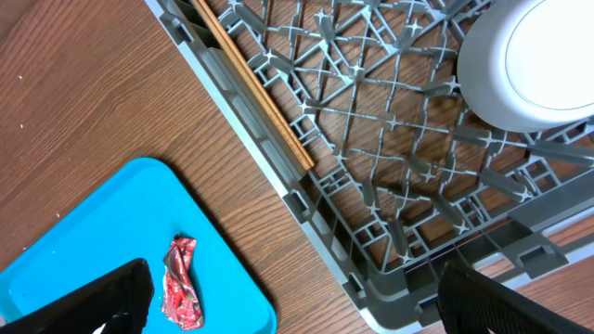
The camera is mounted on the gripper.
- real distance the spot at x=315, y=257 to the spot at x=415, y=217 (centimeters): 13.1
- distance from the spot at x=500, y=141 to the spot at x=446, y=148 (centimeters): 5.0
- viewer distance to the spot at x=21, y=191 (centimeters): 45.6
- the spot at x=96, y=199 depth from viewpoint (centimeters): 42.6
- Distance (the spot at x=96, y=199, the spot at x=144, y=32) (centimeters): 23.9
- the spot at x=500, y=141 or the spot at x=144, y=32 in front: spot at x=500, y=141
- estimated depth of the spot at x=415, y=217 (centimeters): 34.5
